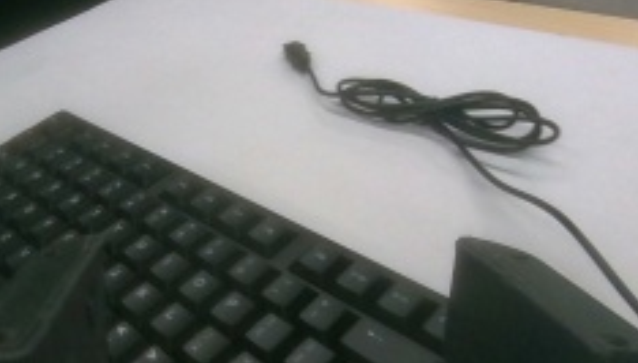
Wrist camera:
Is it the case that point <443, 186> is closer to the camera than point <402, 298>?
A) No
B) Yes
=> A
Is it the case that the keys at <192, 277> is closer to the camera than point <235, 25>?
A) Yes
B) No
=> A
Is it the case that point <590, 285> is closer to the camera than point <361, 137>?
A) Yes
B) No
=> A
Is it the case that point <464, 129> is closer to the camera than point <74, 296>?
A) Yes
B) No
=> B
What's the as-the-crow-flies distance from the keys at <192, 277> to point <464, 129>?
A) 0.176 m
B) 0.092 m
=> A
